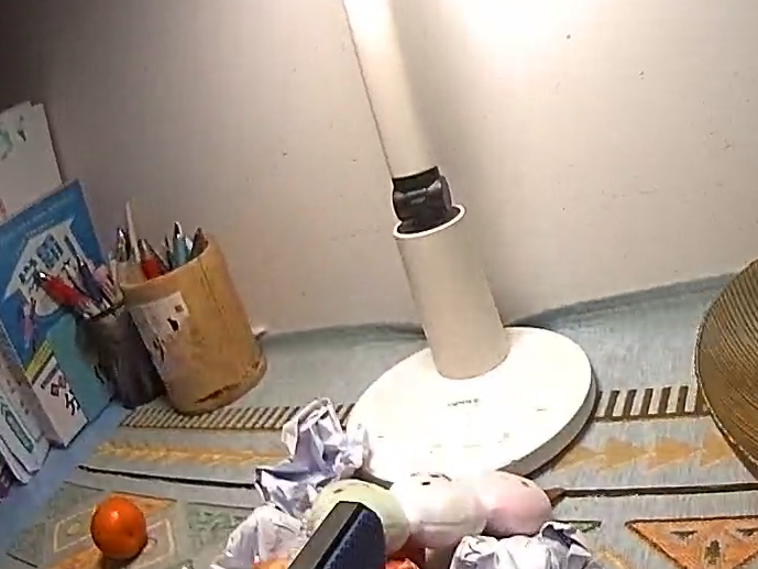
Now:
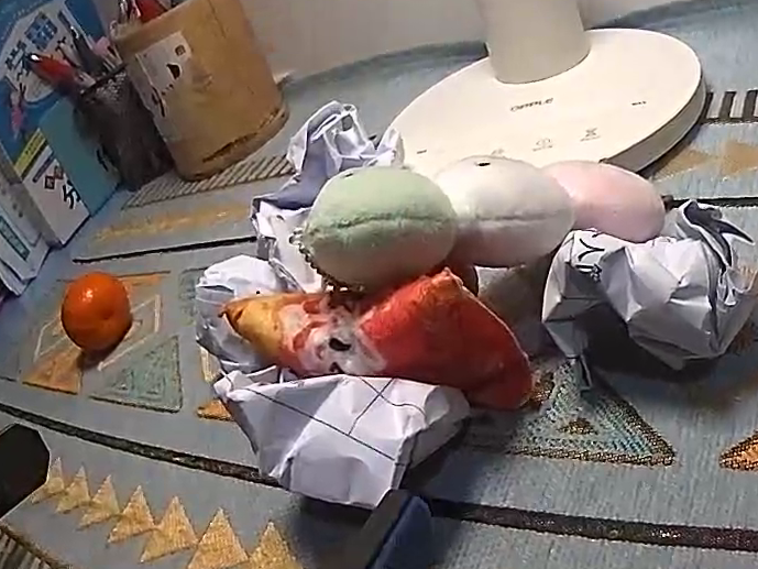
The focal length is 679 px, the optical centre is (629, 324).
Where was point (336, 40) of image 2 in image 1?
[305, 307]
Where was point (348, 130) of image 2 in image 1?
[325, 419]
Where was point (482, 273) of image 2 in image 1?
[427, 553]
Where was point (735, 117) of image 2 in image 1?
[616, 415]
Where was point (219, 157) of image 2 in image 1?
[209, 401]
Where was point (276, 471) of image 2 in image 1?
out of view
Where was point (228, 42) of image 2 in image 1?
[217, 303]
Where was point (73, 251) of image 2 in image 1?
[77, 456]
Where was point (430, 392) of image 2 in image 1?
out of view
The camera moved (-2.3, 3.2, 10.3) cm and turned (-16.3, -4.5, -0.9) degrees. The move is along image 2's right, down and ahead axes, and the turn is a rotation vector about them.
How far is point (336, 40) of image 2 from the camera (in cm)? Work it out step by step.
Same point in image 1: (305, 307)
Lens distortion: too large to triangulate
Depth ~ 41.2 cm
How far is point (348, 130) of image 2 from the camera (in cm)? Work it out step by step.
Same point in image 1: (325, 419)
Lens distortion: too large to triangulate
Depth ~ 26.4 cm
